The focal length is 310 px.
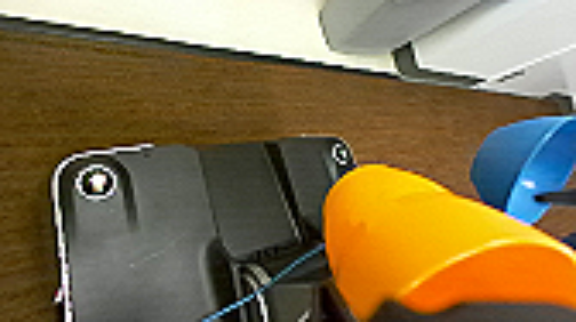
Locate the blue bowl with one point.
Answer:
[519, 166]

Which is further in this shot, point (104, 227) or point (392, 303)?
point (104, 227)

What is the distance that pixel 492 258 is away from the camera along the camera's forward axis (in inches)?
5.42

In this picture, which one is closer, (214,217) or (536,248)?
(536,248)

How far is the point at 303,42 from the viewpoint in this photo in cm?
120.0

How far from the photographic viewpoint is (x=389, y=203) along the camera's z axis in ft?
0.486

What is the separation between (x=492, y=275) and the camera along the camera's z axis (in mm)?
140

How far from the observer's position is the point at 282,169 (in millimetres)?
697

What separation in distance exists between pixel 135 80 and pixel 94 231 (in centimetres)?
45.6

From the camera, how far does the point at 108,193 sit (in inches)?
18.93

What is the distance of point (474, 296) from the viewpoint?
0.142 meters

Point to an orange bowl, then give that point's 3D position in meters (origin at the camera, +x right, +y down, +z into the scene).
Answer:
(430, 244), at (0.055, 0.032, 0.119)

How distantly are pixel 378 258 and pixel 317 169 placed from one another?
24.13 inches

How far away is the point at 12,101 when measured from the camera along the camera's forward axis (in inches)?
25.20

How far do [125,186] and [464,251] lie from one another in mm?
509

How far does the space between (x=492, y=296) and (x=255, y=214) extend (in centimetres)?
52.6

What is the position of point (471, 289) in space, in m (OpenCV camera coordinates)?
(0.085, 0.060, 0.144)

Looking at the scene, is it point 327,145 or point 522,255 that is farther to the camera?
point 327,145

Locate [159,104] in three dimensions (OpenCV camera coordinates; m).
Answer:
(-0.323, -0.141, 0.782)
